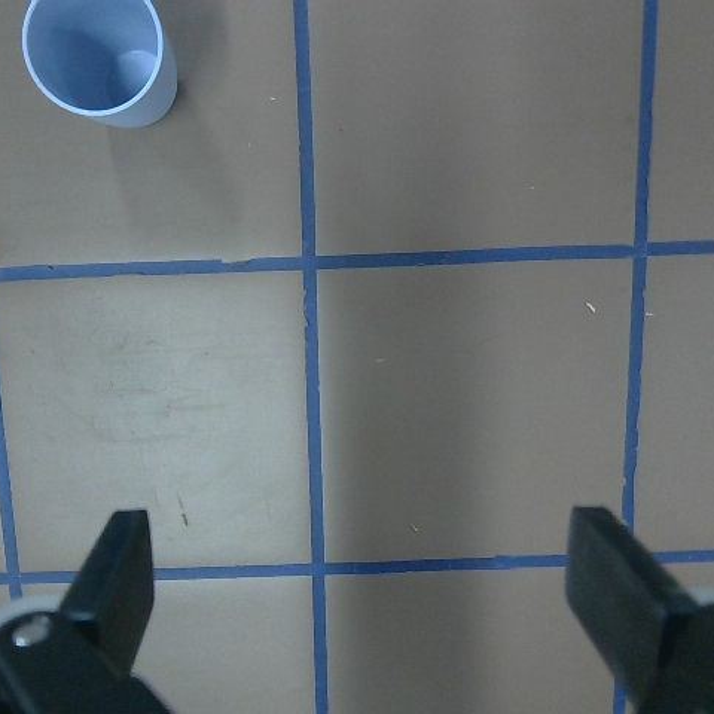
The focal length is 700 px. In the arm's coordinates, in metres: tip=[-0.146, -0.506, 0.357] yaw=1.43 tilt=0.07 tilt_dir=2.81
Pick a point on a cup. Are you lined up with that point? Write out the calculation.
Cup: at (98, 58)
Going straight down, the gripper lands at: (328, 341)
Error right in the image ≈ -0.156 m
Error up in the image ≈ 0.199 m
Image right, in the arm's axes = (cos(yaw), sin(yaw)) = (cos(1.43), sin(1.43)) = (0.140, 0.990)
Image up, in the arm's axes = (-sin(yaw), cos(yaw)) = (-0.990, 0.140)
Move = error right × image right + error up × image up = -0.156 × (0.140, 0.990) + 0.199 × (-0.990, 0.140) = (-0.219, -0.127) m
New position = tip + move = (-0.146, -0.506) + (-0.219, -0.127) = (-0.365, -0.633) m
Distance to move = √((-0.219)² + (-0.127)²) = 0.253 m
Lined up (within 0.02 m)? 0.253 ≥ 0.02, so no
